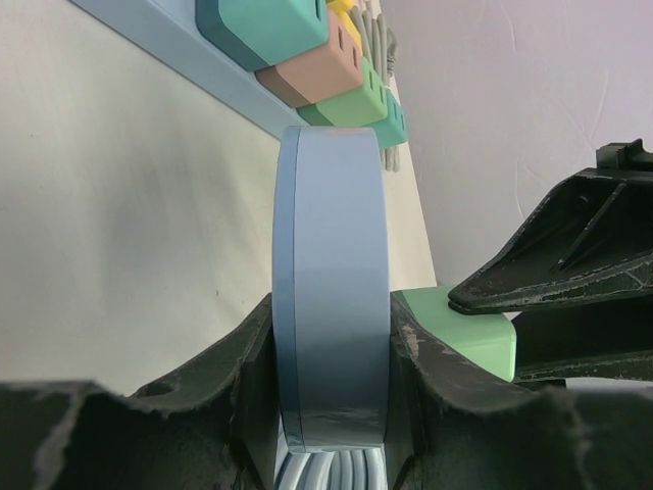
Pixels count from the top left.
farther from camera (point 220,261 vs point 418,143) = point 418,143
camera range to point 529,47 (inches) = 24
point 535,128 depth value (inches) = 25
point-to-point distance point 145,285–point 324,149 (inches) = 4
